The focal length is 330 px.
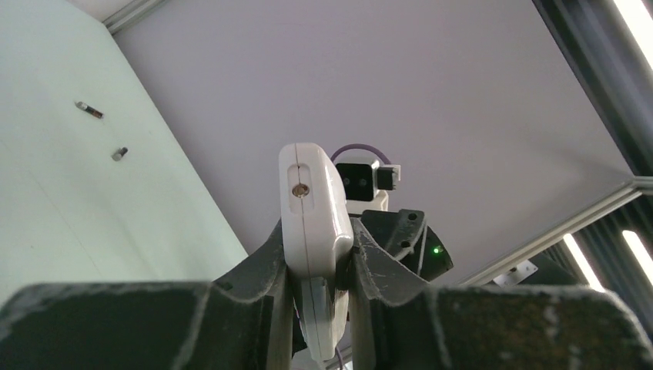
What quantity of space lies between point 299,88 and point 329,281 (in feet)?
2.576

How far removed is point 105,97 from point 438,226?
2.561 ft

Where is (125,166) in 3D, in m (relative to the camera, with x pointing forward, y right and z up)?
(0.553, -0.341, 0.032)

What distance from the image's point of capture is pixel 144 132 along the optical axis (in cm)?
67.5

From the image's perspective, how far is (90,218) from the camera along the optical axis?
16.45 inches

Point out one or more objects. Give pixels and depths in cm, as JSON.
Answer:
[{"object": "remote", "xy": [312, 223], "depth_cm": 9.8}]

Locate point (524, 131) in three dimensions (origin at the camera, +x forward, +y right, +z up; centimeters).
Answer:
(82.6, 49.2, 13.5)

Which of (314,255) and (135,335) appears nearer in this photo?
(135,335)

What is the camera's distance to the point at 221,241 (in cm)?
71.9

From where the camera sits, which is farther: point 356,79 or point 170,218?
point 356,79

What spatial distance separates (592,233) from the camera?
2697 mm

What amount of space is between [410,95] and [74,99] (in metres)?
0.688

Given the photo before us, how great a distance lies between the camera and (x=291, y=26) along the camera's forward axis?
2.717 ft

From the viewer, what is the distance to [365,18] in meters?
0.823

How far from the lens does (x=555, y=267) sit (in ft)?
2.943

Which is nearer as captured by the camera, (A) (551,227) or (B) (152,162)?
(B) (152,162)

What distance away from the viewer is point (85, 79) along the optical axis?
1.920 ft

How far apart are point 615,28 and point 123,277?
2.569m
